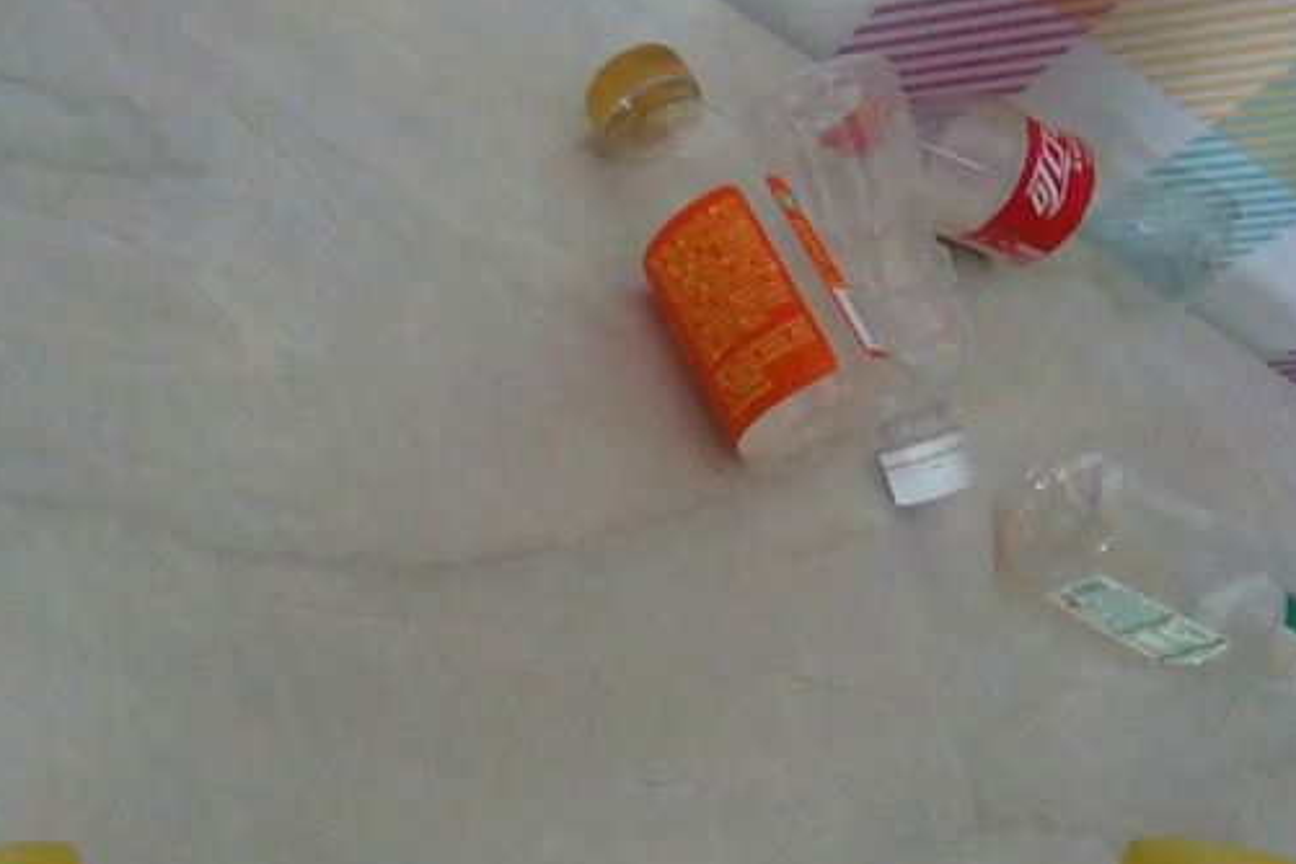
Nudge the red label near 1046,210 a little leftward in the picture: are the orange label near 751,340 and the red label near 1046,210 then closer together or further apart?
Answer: closer together
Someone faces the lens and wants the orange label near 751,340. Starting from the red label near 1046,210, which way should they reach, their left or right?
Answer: right
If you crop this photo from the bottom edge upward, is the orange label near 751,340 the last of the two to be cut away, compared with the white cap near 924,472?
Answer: yes
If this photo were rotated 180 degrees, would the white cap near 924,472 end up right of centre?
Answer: no
